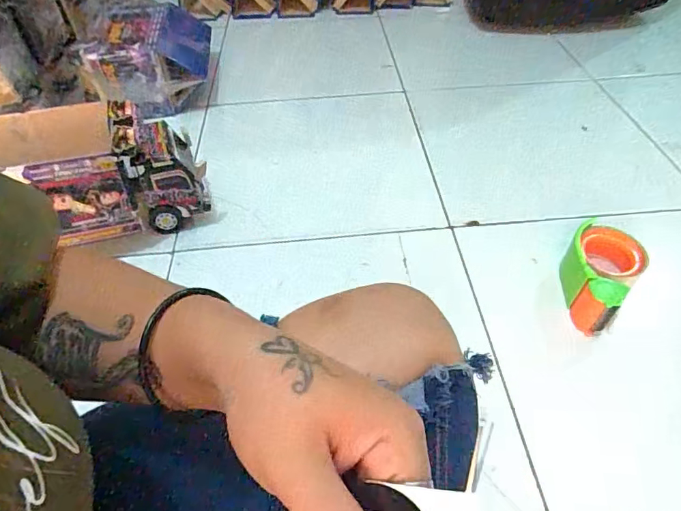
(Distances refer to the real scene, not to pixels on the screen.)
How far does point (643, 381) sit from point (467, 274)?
23.3 centimetres

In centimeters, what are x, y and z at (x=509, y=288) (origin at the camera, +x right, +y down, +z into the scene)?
(22.3, 4.4, 61.5)

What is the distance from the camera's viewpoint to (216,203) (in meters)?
0.740

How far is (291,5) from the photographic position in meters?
1.264

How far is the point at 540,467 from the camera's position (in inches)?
18.34

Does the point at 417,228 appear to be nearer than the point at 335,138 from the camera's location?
Yes

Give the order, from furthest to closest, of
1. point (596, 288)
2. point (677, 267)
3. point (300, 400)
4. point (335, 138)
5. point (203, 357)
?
point (335, 138), point (677, 267), point (596, 288), point (203, 357), point (300, 400)

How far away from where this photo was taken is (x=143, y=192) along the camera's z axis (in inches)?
25.00

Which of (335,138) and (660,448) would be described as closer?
(660,448)

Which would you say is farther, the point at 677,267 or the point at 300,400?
the point at 677,267

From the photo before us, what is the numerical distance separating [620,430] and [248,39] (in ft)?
4.190

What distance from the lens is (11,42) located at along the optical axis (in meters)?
0.767

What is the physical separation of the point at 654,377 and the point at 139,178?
66.7 cm

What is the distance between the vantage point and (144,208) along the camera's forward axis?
2.134ft

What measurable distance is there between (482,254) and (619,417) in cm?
25.3

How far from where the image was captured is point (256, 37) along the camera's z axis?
4.307 ft

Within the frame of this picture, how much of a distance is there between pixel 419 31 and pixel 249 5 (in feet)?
1.601

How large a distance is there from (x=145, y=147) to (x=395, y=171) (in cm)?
39.5

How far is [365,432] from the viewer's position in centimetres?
17.6

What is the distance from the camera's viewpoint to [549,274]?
60.8cm

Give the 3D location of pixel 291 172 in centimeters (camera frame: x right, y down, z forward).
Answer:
(-8.7, -14.7, 82.5)

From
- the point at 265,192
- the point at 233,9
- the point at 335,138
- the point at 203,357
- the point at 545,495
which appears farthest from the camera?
the point at 233,9

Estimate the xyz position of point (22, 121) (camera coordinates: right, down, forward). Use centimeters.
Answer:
(-42.0, -17.7, 62.3)
